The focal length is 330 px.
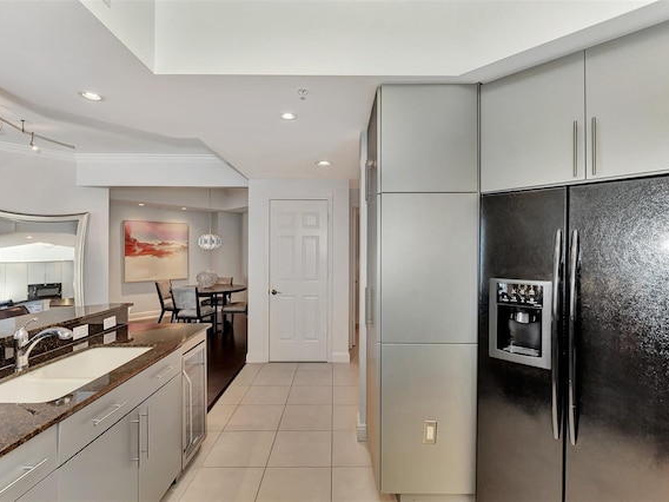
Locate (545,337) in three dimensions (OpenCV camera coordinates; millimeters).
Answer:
(990, 405, 1531)

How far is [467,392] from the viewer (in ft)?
6.08

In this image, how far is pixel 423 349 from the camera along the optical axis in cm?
185

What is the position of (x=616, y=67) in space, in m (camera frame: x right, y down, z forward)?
(1.21, -0.78, 1.40)

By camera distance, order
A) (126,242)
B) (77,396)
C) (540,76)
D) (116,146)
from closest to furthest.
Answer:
(77,396)
(540,76)
(116,146)
(126,242)

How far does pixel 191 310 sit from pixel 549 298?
5147 millimetres

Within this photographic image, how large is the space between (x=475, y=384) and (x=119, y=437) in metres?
1.81

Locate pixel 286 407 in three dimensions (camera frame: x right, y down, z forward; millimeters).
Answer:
(-458, 1496, 3152)

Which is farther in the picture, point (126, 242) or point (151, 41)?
point (126, 242)

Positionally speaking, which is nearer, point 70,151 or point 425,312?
point 425,312

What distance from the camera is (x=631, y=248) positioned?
4.41 feet

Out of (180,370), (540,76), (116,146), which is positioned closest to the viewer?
(540,76)

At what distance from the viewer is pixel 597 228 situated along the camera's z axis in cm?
142

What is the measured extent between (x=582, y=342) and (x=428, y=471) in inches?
43.1

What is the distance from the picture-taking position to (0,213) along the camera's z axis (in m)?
3.58

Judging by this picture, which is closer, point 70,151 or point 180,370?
point 180,370

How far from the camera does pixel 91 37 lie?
1.50m

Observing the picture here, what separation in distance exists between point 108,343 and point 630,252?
2813 millimetres

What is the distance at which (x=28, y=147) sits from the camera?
3.79m

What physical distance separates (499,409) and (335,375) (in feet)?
8.13

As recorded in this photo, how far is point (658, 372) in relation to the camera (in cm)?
129

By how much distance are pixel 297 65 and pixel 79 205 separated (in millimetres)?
3977

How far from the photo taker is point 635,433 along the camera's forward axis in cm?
134
